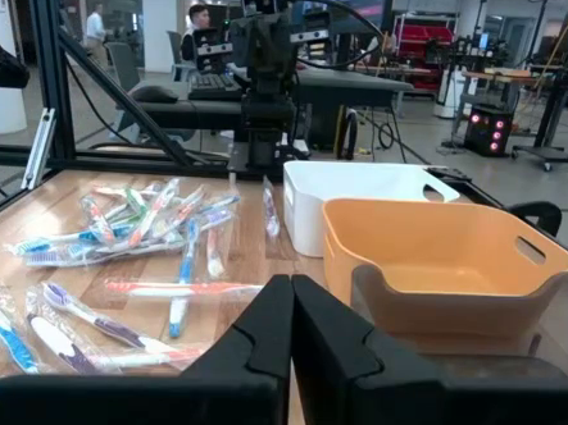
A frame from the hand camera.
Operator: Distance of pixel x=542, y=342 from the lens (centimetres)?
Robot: Roughly 36.2cm.
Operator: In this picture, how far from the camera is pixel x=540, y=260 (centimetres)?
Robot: Roughly 40.3cm.
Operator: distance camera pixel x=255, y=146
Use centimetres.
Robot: Roughly 73.9cm.
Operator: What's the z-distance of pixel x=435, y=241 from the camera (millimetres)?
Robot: Roughly 481mm.
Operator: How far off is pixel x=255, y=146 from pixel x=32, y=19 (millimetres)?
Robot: Roughly 415mm.
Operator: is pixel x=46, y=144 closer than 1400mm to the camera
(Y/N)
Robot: Y.
